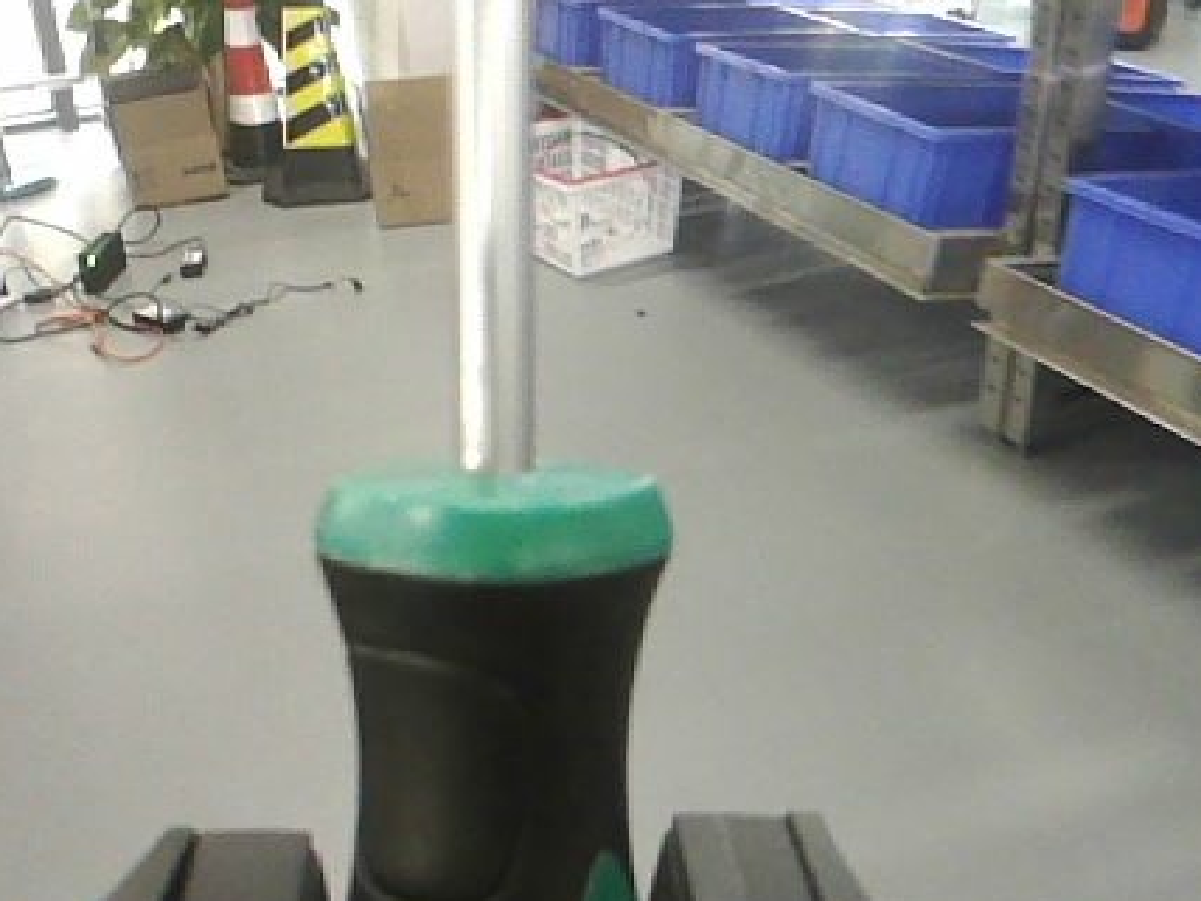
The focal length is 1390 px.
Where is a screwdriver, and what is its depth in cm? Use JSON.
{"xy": [495, 576], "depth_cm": 9.4}
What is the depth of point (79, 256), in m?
3.313
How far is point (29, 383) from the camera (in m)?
2.858
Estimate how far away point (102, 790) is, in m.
1.735
